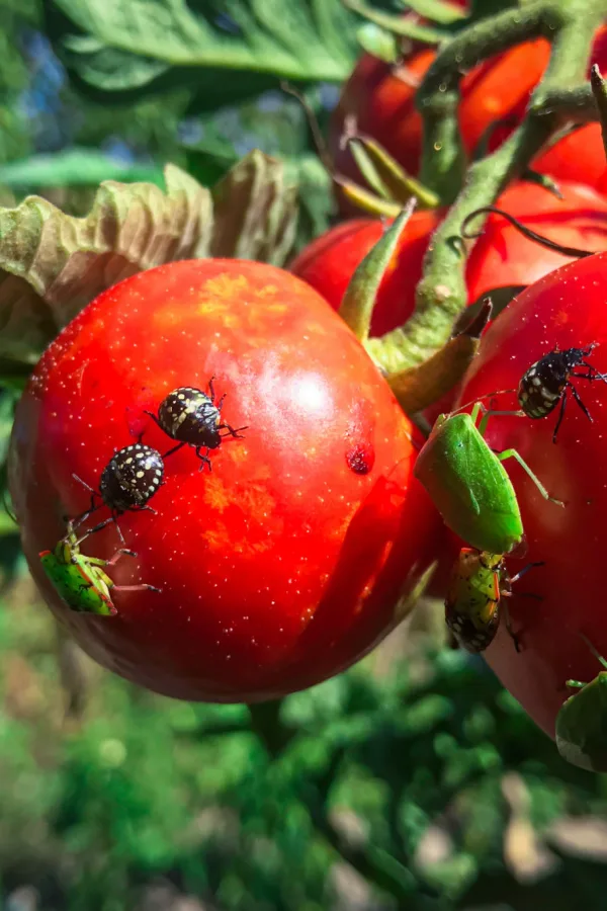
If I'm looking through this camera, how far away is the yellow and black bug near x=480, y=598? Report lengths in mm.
130 mm
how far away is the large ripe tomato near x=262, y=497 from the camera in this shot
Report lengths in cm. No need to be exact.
13 cm
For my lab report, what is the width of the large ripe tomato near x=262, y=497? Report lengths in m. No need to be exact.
0.05 m
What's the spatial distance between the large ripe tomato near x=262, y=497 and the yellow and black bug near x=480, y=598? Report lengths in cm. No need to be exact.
2 cm
